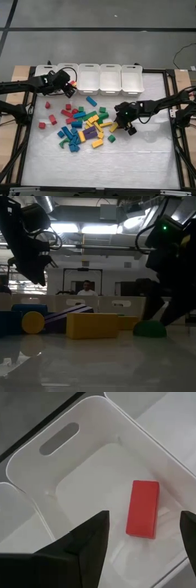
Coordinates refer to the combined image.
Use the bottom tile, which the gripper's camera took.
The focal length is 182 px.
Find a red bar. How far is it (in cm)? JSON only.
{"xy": [142, 508], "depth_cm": 19.5}
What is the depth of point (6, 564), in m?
0.035
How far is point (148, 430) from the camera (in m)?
0.265
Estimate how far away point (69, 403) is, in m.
1.570
